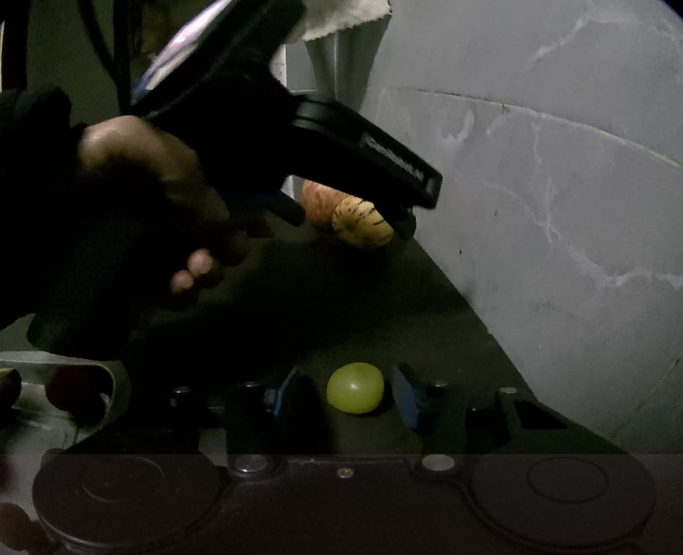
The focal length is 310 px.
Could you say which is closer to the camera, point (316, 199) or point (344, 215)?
point (344, 215)

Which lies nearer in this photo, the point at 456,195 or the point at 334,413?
the point at 334,413

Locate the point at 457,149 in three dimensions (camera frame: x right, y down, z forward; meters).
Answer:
(0.082, -0.105, 0.208)

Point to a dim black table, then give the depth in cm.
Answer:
(427, 299), 22.9 cm

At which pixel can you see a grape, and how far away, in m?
[354,388], 0.145 m

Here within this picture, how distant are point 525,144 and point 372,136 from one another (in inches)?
3.47

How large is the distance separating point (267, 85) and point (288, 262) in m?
0.18

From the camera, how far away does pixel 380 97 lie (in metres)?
0.33

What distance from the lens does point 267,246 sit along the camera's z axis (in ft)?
0.96

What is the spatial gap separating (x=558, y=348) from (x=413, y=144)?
22.1 cm

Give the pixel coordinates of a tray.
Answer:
[109, 384]

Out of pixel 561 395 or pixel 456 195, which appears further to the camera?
pixel 456 195

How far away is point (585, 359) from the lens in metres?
0.12

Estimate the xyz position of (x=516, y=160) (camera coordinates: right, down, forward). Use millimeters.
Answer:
(97, -76, 152)

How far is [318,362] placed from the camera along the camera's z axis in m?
0.18

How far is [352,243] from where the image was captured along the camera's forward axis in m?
0.27

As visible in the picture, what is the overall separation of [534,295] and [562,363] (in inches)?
1.67

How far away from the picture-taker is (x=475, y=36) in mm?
145

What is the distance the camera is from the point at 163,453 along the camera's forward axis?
54 millimetres

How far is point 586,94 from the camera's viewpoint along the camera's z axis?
0.296 feet
